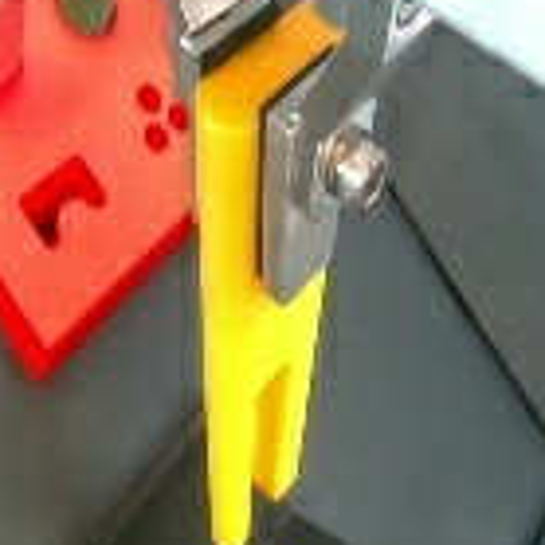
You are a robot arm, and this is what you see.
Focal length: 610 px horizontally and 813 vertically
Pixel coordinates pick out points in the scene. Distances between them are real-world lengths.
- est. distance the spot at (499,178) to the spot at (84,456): 33.9 centimeters
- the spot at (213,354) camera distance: 17.2 centimeters
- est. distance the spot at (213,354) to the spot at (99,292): 16.3 centimeters
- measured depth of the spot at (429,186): 49.0 centimeters
